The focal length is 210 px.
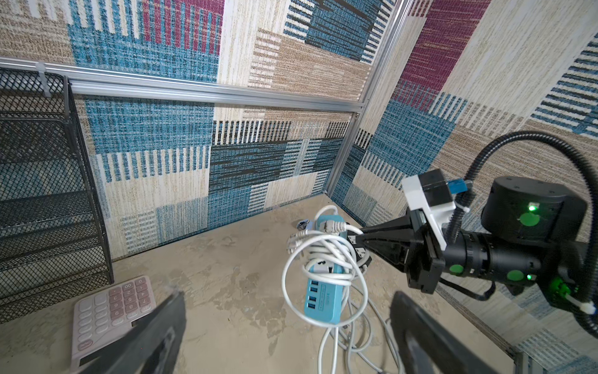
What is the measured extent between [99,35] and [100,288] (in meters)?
0.436

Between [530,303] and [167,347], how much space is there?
861mm

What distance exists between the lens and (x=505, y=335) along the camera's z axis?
598mm

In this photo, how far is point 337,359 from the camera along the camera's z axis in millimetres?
438

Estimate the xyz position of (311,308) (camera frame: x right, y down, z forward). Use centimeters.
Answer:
(3.3, 17.7, 31.2)

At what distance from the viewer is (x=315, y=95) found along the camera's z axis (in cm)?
63.3

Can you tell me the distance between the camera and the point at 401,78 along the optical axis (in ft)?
2.272

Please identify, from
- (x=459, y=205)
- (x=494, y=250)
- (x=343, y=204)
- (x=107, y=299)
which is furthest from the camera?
(x=343, y=204)

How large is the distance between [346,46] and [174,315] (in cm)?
70.0

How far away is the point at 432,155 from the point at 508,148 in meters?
0.166

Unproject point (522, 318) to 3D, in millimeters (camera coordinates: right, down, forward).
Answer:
(632, 346, 565)

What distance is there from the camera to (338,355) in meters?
0.444

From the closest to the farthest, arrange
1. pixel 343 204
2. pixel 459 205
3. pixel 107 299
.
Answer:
pixel 459 205
pixel 107 299
pixel 343 204

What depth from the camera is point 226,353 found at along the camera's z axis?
1.299ft

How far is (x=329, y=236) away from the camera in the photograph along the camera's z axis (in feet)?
1.044

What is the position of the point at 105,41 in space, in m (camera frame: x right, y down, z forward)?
(-0.256, -0.182, 0.289)

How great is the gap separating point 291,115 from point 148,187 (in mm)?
399

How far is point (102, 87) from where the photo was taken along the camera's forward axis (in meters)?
0.287

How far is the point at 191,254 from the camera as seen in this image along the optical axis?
0.541m

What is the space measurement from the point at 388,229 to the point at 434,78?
552 mm

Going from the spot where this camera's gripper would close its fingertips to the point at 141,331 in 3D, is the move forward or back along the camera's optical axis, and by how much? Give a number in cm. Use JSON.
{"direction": "back", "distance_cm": 2.7}

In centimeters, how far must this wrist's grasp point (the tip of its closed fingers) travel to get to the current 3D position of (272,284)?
48.1

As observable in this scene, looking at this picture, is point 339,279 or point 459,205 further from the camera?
point 339,279

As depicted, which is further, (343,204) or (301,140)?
(343,204)

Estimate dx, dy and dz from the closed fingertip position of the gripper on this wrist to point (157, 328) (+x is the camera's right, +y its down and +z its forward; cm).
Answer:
(-4.7, -0.1, -2.1)

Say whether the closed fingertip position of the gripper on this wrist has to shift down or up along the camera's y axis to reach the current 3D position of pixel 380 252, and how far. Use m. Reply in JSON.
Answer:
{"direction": "down", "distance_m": 0.051}

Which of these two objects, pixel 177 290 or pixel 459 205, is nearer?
pixel 459 205
